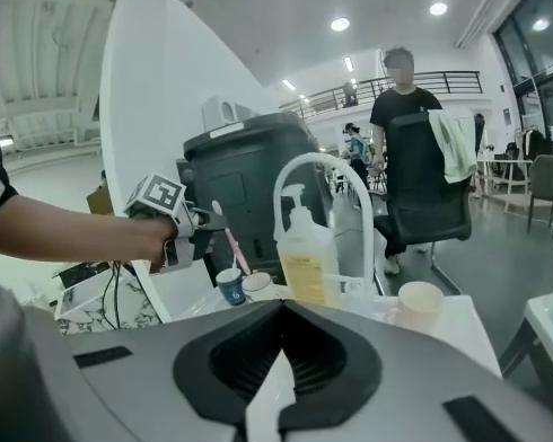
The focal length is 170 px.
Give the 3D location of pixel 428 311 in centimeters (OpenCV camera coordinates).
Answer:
(25.0, 15.4, 20.4)

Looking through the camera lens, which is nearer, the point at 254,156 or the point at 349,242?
the point at 254,156

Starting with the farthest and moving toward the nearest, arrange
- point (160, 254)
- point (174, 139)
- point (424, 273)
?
point (174, 139) → point (424, 273) → point (160, 254)

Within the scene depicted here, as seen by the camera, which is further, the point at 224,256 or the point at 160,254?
the point at 224,256

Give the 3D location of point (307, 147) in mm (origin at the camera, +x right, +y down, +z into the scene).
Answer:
(119, -289, 625)

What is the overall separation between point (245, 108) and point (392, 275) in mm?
2571

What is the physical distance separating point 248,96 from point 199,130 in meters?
1.34

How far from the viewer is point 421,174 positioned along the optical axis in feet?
1.96

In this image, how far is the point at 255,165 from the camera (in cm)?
60.8

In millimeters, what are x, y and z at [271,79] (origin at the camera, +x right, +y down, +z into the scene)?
(-211, -4493, 4476)

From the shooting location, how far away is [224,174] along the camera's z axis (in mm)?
638

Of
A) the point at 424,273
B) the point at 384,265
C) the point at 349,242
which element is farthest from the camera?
the point at 349,242

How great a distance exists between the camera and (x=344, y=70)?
4.02 m

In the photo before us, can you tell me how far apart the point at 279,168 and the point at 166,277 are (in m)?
0.59

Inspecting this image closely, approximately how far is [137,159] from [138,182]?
3.20 inches

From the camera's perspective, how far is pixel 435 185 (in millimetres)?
596

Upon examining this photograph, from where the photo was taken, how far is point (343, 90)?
439.8 cm

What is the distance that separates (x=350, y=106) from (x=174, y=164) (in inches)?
229.59

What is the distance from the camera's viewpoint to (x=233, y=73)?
2.13 meters

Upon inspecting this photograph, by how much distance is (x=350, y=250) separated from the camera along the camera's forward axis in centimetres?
176.1

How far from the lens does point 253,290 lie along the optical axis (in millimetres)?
383

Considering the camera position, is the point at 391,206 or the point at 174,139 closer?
the point at 391,206

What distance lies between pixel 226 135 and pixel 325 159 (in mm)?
432
